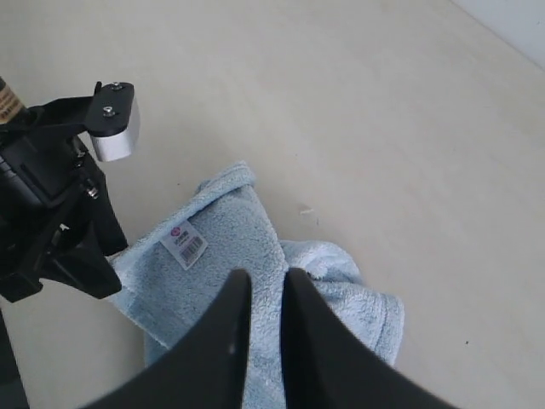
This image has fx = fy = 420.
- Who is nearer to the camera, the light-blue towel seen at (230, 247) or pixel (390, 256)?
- The light-blue towel seen at (230, 247) is nearer the lens.
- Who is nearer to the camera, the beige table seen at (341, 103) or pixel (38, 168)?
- Pixel (38, 168) is nearer the lens.
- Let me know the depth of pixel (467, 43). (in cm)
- Roughly 63.0 cm.
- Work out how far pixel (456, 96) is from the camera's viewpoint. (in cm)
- It's 56.7 cm away.
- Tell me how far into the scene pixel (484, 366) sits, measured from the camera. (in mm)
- Maybe 379 mm.
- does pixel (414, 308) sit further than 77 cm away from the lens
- No.
